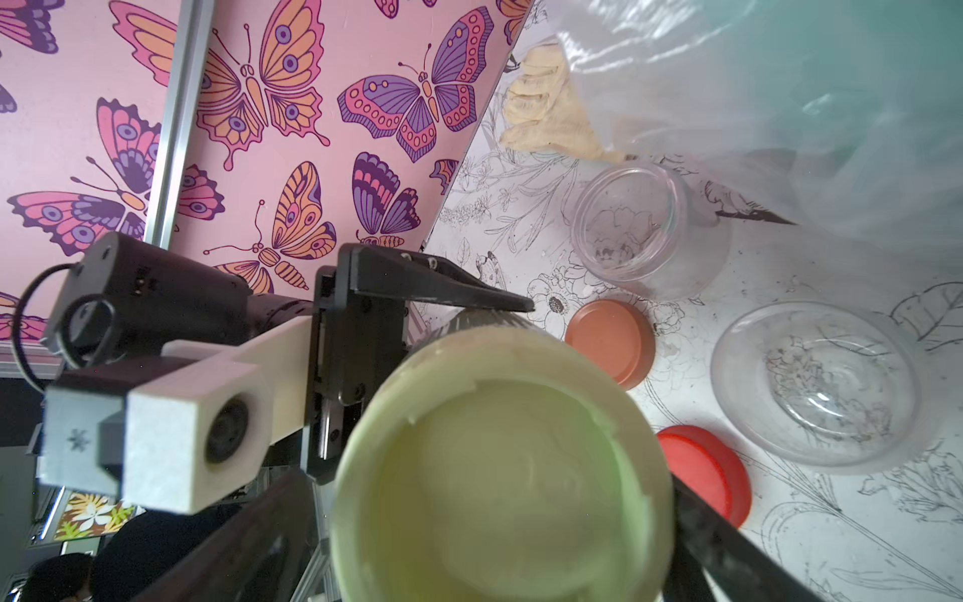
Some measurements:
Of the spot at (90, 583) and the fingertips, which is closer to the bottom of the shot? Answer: The spot at (90, 583).
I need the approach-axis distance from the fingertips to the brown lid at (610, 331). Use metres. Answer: About 0.210 m.
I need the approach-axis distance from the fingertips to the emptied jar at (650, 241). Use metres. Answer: About 0.149 m.
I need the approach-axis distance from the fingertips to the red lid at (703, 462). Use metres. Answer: About 0.102 m.
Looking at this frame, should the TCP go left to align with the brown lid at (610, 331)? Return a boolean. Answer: False
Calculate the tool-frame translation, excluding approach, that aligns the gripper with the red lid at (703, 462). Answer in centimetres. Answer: Right 16.0 cm, down 11.6 cm.
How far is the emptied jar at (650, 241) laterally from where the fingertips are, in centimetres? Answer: Right 11.3 cm.
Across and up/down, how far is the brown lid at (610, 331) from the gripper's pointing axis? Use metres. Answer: Right 0.127 m, down 0.083 m.
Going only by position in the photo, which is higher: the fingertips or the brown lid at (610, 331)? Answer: The brown lid at (610, 331).
